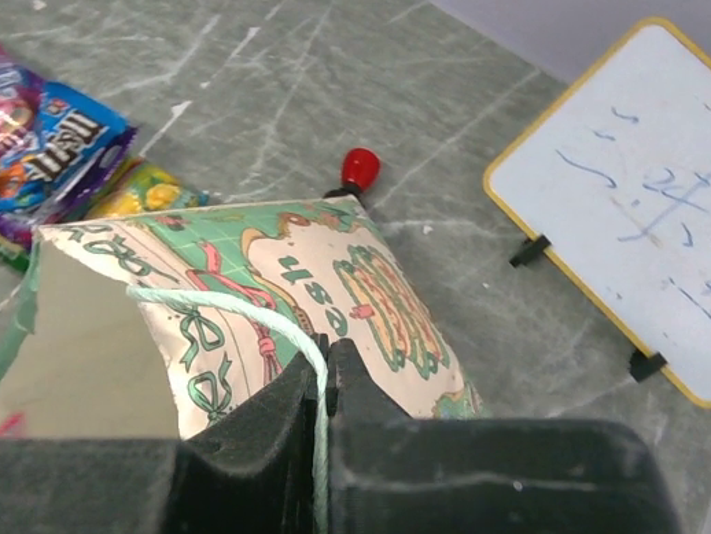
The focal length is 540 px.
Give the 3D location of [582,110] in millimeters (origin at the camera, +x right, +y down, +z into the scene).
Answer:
(206, -142, 491)

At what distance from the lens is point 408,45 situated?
592 millimetres

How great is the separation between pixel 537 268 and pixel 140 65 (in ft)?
1.422

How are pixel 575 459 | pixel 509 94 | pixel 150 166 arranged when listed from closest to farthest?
pixel 575 459
pixel 150 166
pixel 509 94

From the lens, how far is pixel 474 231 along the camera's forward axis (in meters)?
0.528

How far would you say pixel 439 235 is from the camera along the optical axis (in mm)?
519

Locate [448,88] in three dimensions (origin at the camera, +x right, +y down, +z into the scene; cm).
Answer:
(9.9, -19.1, 58.3)

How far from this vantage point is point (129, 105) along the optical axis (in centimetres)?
50.8

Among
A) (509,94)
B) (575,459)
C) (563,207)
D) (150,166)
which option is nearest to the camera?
(575,459)

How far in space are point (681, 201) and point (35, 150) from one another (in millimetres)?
531

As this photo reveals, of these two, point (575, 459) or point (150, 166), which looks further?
point (150, 166)

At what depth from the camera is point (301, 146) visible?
1.724 feet

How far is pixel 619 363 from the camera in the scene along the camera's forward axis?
0.507 meters

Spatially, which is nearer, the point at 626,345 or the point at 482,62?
the point at 626,345

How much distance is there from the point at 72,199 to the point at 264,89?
22.3 centimetres

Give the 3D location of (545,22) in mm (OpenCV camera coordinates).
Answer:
(202, -260, 579)

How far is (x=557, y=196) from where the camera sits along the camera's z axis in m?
0.498

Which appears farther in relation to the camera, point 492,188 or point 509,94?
point 509,94

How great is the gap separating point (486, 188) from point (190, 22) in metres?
0.343

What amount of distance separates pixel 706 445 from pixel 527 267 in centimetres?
23.1

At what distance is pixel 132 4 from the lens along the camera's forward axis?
54.8cm

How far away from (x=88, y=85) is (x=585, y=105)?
18.13 inches

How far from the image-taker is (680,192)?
47.6cm
